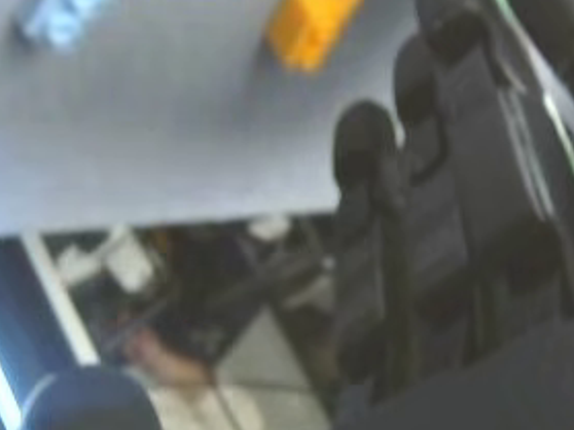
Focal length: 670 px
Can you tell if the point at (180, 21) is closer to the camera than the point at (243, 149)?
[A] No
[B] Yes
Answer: B
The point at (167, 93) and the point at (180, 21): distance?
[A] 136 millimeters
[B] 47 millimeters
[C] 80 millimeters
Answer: B
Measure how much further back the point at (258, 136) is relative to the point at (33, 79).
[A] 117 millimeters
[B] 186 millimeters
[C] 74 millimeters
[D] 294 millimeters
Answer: A
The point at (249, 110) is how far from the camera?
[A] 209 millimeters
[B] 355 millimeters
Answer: B
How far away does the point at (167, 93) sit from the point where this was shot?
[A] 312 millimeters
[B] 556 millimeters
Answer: A
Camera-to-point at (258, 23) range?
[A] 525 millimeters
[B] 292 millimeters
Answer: B
